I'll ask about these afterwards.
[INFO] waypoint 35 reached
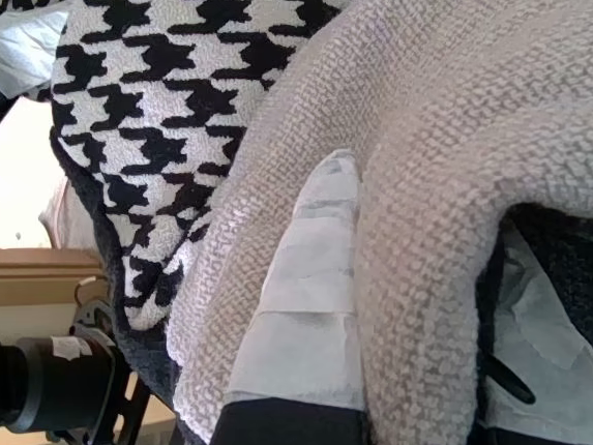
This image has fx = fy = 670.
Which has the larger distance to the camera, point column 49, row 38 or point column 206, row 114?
point column 49, row 38
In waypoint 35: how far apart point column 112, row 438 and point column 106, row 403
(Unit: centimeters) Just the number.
3.5
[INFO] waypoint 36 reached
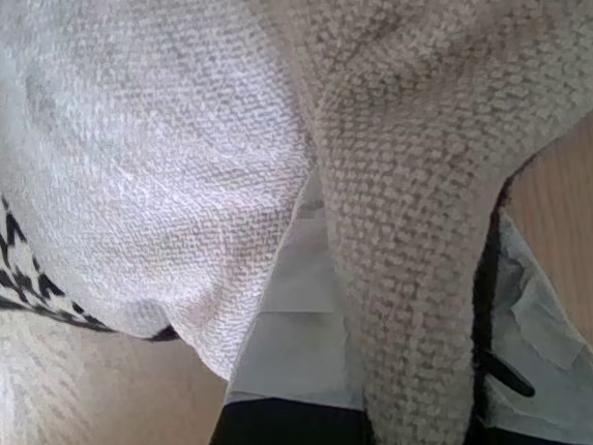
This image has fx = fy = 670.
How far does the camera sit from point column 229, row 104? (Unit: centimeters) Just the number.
11.7
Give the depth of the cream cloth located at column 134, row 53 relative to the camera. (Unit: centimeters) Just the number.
12.4
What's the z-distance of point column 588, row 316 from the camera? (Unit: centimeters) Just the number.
33.9
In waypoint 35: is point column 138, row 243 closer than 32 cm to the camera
Yes
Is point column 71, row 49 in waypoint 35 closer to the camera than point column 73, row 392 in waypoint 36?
Yes
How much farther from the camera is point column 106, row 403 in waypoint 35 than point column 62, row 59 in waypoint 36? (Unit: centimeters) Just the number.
53.6
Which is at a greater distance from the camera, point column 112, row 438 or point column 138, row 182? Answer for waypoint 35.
point column 112, row 438
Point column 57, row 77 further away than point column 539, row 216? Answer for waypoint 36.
No
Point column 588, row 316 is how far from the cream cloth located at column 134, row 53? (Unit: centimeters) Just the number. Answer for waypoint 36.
29.2
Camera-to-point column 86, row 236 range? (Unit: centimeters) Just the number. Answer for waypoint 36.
16.3
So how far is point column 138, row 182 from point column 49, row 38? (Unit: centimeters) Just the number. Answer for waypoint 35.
6.5
